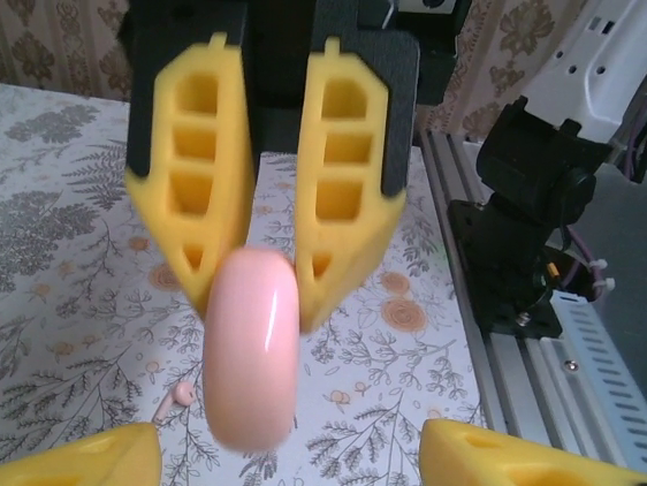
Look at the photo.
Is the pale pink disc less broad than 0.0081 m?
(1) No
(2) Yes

1

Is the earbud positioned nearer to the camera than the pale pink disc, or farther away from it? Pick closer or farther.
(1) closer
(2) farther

2

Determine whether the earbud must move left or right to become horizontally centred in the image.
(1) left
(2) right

2

